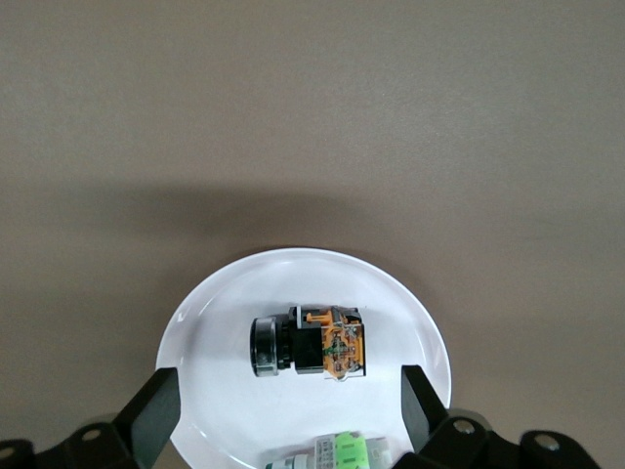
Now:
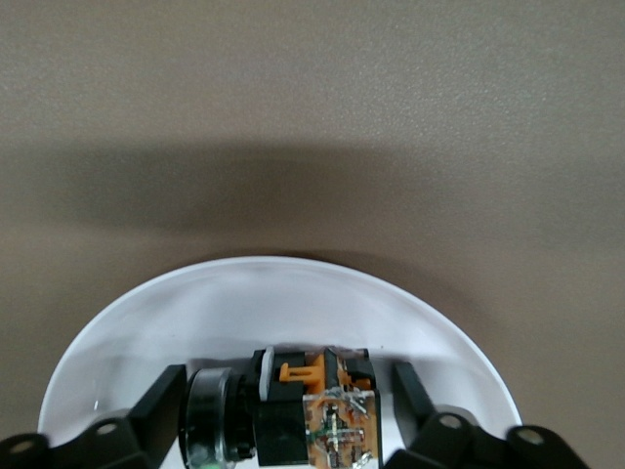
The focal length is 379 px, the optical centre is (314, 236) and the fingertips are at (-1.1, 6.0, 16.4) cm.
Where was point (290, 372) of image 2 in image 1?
[312, 317]
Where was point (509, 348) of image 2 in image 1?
[442, 309]
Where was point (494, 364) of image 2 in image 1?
[432, 317]
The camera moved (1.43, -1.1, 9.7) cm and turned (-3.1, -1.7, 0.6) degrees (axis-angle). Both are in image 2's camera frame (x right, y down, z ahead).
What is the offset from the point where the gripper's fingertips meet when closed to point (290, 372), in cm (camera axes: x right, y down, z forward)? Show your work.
In image 1: (312, 317)
Lens distortion: small
Corrected for the turn = (312, 317) rotated by (3.1, 1.7, -0.6) degrees = (324, 296)
Shift in y = 296 − 372 = -76 px
Pixels from centre = 296 − 236 = 60 px
Depth = (focal length × move down − pixels from centre × move ahead) ÷ shift = (379 × (-1.1) − 60 × 9.7) ÷ (-76) = (-416.9 − 582) ÷ (-76) = -998.9 ÷ (-76) = 13.1 cm
Right of the camera = (x − centre x) × depth ÷ focal length = (290 − 314) × 13.1 ÷ 379 = -0.8 cm
Down from the camera = (y − centre y) × depth ÷ focal length = (372 − 236) × 13.1 ÷ 379 = 4.7 cm
From the fingertips = (right, down, depth) − fingertips = (-0.8, 4.7, 13.1) − (-1.1, 6.0, 16.4) = (0.3, -1.3, -3.3) cm
Would the fingertips close on that exact spot? maybe
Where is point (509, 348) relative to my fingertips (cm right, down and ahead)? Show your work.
In image 1: (442, 309)
Lens distortion: small
Corrected for the turn = (442, 309) rotated by (3.1, 1.7, -0.6) degrees = (454, 287)
Shift in y = 287 − 348 = -61 px
Pixels from centre = 287 − 236 = 51 px
Depth = (focal length × move down − pixels from centre × move ahead) ÷ shift = (379 × (-1.1) − 51 × 9.7) ÷ (-61) = (-416.9 − 494.7) ÷ (-61) = -911.6 ÷ (-61) = 14.9 cm
Right of the camera = (x − centre x) × depth ÷ focal length = (509 − 314) × 14.9 ÷ 379 = 7.7 cm
Down from the camera = (y − centre y) × depth ÷ focal length = (348 − 236) × 14.9 ÷ 379 = 4.4 cm
From the fingertips = (right, down, depth) − fingertips = (7.7, 4.4, 14.9) − (-1.1, 6.0, 16.4) = (8.8, -1.6, -1.5) cm
Would the fingertips close on that exact spot? no
